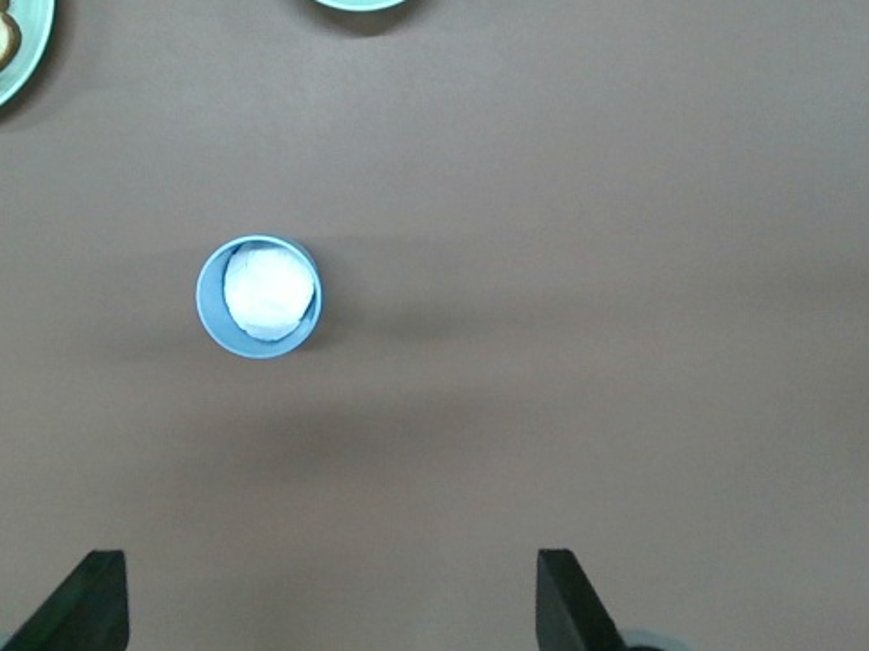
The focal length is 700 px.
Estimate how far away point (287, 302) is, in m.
0.536
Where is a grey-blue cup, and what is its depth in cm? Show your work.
Location: (215, 316)
Edge pixels: (258, 235), (258, 357)
Size in the image = 357 - 235 = 122 px
Physical size: about 8.9 cm
Distance from the camera = focal length * physical size / size in the image = 700 * 8.9 / 122 = 51.1 cm
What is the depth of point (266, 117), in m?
0.521
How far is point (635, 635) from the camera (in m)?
0.611
